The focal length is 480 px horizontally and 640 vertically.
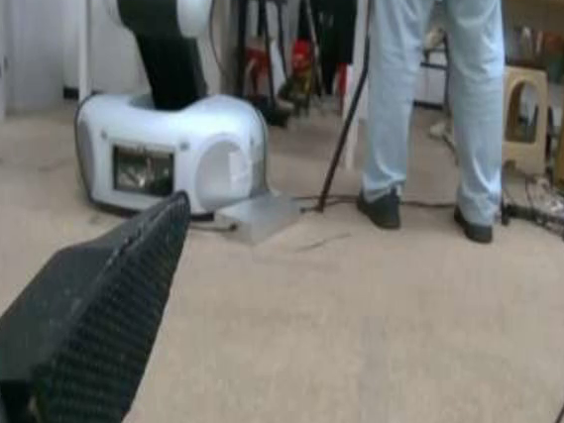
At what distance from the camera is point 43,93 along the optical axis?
252.3cm

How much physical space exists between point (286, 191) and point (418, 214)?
0.46m

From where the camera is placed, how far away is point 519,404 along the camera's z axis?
0.78m

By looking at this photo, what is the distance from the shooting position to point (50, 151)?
184.5cm

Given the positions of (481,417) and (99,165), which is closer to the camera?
(481,417)

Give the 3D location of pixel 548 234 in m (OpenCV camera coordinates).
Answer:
(0.916, 0.060, 1.540)

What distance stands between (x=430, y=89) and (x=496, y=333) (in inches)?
115.98

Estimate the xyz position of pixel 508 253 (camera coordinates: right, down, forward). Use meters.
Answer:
(0.685, 0.096, 1.375)

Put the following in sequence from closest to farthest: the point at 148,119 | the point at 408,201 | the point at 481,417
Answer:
the point at 481,417
the point at 148,119
the point at 408,201

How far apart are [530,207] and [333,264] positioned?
0.93m

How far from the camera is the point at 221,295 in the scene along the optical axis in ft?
3.42

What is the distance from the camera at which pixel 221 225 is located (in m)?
1.34

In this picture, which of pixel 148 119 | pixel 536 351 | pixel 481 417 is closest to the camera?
pixel 481 417

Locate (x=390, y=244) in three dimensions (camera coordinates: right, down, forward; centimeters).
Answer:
(31.2, 7.0, 136.0)

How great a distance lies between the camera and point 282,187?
174.2cm

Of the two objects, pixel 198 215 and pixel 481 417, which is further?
pixel 198 215

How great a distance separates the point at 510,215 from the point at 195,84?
114.2 cm

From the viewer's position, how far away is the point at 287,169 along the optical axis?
6.427 feet

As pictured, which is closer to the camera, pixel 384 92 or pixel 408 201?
pixel 384 92

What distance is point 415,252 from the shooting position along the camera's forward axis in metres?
1.32

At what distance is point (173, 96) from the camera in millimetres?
1474

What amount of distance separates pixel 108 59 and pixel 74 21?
0.771 ft

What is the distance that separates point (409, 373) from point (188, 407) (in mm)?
375
